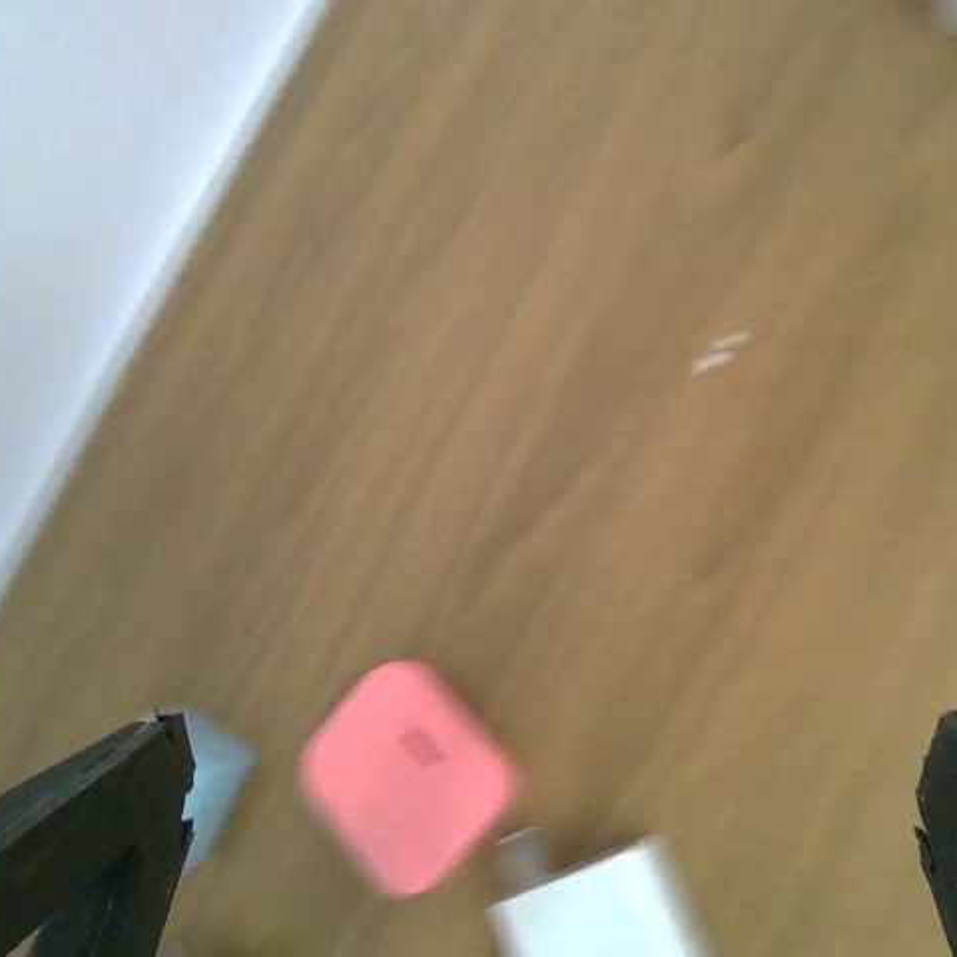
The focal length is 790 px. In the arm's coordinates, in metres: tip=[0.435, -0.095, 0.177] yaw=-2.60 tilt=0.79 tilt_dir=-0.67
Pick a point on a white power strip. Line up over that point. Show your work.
White power strip: pixel (621, 906)
Where the gripper would land: (731, 732)
Error right in the image ≈ -0.030 m
Error up in the image ≈ -0.046 m
Image right, in the arm's axes = (cos(yaw), sin(yaw)) = (cos(-2.60), sin(-2.60)) = (-0.857, -0.516)
Image up, in the arm's axes = (-sin(yaw), cos(yaw)) = (0.516, -0.857)
Move = error right * image right + error up * image up = -0.030 * (-0.857, -0.516) + (-0.046) * (0.516, -0.857) = (0.002, 0.055) m
Goal = tip + move = (0.435, -0.095) + (0.002, 0.055) = (0.437, -0.040) m
Distance to move = sqrt(0.002^2 + 0.055^2) = 0.055 m
Lined up already (within 0.02 m)? 0.055 >= 0.02, so no
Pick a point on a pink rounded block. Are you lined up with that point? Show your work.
Pink rounded block: pixel (403, 776)
Where the gripper would land: (731, 732)
Error right in the image ≈ -0.106 m
Error up in the image ≈ -0.013 m
Image right, in the arm's axes = (cos(yaw), sin(yaw)) = (cos(-2.60), sin(-2.60)) = (-0.857, -0.516)
Image up, in the arm's axes = (-sin(yaw), cos(yaw)) = (0.516, -0.857)
Move = error right * image right + error up * image up = -0.106 * (-0.857, -0.516) + (-0.013) * (0.516, -0.857) = (0.084, 0.066) m
Goal = tip + move = (0.435, -0.095) + (0.084, 0.066) = (0.519, -0.029) m
Distance to move = sqrt(0.084^2 + 0.066^2) = 0.107 m
Lined up (within 0.02 m)? 0.107 >= 0.02, so no
